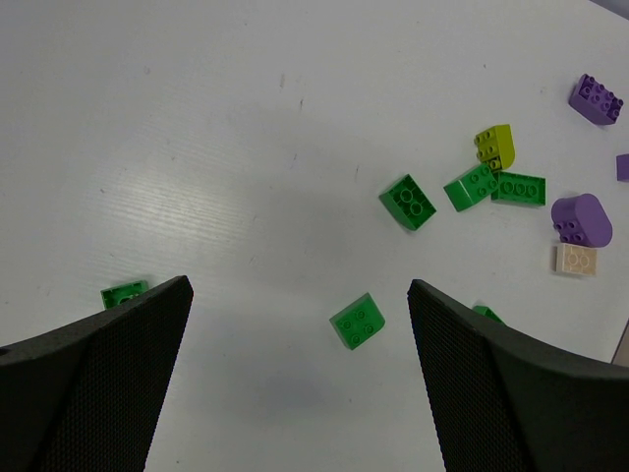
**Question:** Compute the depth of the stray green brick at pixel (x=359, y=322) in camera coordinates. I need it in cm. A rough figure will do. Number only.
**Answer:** 35

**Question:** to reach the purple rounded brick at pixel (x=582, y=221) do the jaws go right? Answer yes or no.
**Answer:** Yes.

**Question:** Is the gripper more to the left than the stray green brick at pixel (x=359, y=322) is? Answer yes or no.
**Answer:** Yes.

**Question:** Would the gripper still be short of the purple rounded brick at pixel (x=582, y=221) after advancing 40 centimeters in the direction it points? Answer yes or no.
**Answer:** No.

